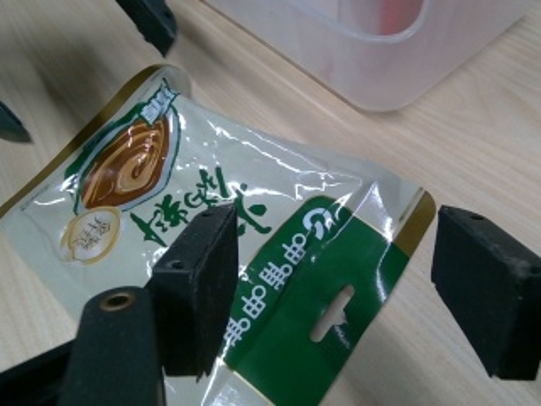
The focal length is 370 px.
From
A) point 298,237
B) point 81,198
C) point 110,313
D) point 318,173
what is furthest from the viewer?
point 81,198

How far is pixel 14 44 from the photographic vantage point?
0.29 meters

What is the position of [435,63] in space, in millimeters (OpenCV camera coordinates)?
(76, -64, 163)

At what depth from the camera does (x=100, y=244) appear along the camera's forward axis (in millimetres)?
177

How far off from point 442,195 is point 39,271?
0.18 m

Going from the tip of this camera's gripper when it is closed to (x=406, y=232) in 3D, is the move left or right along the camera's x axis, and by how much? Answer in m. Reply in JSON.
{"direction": "right", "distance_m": 0.038}

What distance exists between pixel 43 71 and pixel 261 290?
0.749 feet

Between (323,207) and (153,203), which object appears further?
(153,203)

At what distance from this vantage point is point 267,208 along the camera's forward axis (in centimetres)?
16.2

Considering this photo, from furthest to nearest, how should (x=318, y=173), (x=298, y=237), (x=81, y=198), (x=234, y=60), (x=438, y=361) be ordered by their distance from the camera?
(x=234, y=60)
(x=81, y=198)
(x=318, y=173)
(x=298, y=237)
(x=438, y=361)

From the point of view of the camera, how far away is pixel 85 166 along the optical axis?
201mm

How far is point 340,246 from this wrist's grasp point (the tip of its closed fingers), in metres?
0.04

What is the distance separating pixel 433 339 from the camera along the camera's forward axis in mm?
126

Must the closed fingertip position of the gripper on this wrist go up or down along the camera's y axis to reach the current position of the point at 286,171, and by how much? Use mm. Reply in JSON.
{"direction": "up", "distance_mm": 21}

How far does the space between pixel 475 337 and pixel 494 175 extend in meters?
0.10

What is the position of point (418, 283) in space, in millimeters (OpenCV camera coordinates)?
(57, 31, 138)

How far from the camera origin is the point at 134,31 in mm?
267

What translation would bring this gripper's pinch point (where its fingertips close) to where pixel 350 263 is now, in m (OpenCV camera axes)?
(0.014, 0.017, 0.031)

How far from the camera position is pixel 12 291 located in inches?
6.83

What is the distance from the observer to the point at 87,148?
205 mm

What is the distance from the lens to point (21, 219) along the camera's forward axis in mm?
195

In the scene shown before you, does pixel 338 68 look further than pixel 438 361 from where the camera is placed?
Yes

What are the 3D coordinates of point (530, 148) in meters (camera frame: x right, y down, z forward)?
(0.117, -0.025, 0.156)

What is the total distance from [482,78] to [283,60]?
4.38 inches

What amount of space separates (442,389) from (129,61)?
0.25 metres

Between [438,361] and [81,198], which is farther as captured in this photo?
[81,198]

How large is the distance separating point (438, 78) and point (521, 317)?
14.4 centimetres
